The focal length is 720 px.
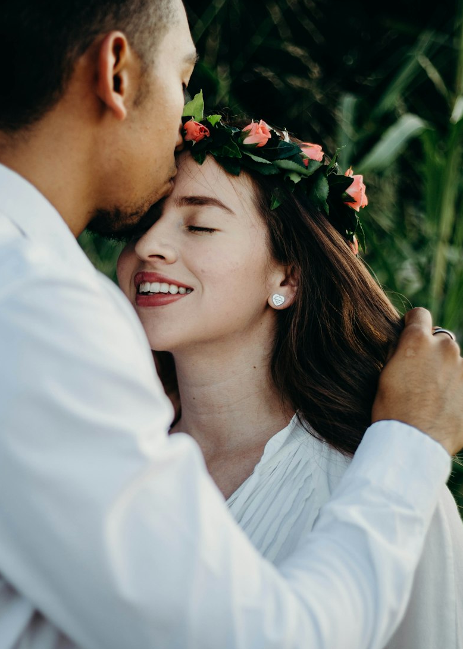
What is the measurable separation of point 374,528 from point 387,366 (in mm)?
583

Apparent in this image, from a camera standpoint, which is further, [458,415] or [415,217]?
[415,217]

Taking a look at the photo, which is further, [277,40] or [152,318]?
[277,40]

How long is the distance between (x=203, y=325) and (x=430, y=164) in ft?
3.21

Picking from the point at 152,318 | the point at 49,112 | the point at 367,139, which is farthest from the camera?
the point at 367,139

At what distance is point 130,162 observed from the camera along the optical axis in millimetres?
1455

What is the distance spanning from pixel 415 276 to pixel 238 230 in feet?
4.13

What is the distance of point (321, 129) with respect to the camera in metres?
4.07

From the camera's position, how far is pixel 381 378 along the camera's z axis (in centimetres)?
166

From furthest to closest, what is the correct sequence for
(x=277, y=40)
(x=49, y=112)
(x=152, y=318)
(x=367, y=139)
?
(x=367, y=139) > (x=277, y=40) > (x=152, y=318) > (x=49, y=112)

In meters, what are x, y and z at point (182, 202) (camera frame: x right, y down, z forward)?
(-0.14, -0.35, 2.05)

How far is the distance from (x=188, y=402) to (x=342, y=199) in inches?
30.9

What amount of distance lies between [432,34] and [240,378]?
1635 mm

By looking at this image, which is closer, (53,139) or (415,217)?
(53,139)

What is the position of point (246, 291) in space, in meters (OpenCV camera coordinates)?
(0.04, -0.09, 2.07)

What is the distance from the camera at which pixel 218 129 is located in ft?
6.73

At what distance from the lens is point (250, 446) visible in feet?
6.85

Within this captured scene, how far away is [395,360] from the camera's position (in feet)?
5.49

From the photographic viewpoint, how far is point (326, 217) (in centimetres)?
223

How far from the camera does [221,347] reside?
2129 millimetres

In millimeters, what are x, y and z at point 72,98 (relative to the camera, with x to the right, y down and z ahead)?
(-296, -423, 1329)

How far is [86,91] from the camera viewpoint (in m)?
1.34

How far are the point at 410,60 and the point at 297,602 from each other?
2112 millimetres
